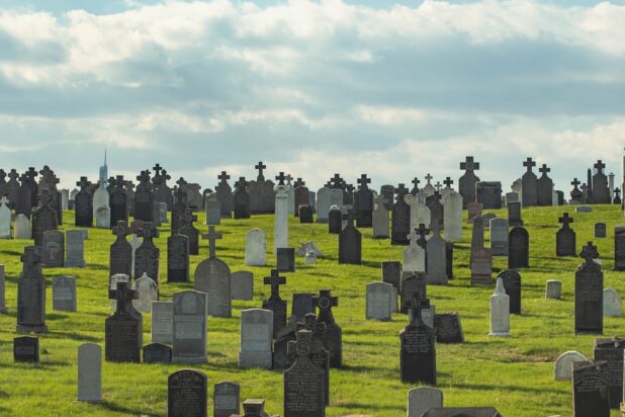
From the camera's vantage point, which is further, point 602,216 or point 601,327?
point 602,216

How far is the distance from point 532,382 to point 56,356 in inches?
344

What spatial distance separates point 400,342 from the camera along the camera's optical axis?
2650 cm

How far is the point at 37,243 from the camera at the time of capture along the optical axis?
45883 mm

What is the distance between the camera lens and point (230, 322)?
111 ft

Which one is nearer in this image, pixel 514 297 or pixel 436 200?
pixel 514 297

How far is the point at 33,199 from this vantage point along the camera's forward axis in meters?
58.1

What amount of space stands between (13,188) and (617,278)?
27.9 m

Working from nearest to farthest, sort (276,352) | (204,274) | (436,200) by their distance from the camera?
(276,352) → (204,274) → (436,200)

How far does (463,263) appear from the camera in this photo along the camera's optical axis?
4353 centimetres

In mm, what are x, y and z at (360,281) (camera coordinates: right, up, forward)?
(1250, -1908, 40320)

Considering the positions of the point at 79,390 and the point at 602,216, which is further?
the point at 602,216

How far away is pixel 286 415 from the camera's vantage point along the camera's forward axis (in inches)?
866

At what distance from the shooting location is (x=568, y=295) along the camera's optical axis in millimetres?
38360

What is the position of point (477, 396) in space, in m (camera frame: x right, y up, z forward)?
(2.57, -2.91, 23.98)

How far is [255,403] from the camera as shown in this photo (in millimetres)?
15508

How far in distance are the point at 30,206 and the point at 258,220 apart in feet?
26.8

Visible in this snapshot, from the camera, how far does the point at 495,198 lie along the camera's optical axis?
60638mm

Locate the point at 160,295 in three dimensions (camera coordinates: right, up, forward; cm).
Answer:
(-369, -210, 3773)

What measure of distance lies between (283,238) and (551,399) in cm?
2427

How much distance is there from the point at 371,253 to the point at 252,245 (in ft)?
14.6

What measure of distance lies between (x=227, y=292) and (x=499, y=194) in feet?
91.5

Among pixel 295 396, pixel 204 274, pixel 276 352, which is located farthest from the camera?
pixel 204 274
